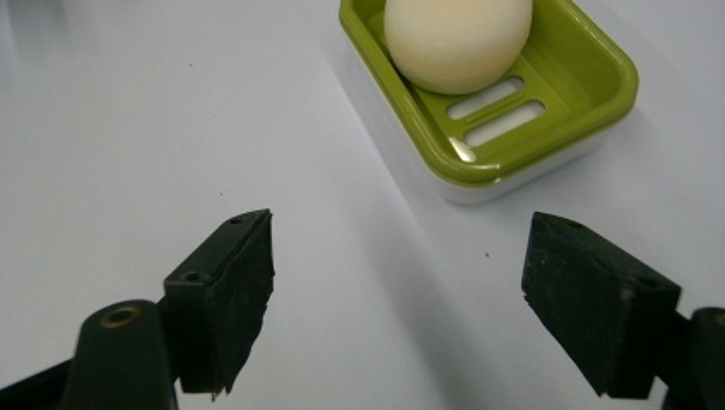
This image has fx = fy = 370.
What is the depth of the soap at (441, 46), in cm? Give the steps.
Physical span: about 6.0 cm
Opposite edges: (389, 46), (522, 46)
Span in pixels = 522 - 389 = 133 px
Distance = focal length * physical span / span in pixels = 370 * 6.0 / 133 = 16.7 cm
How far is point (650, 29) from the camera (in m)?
0.192
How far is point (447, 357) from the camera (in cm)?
15.4
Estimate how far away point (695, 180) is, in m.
0.162
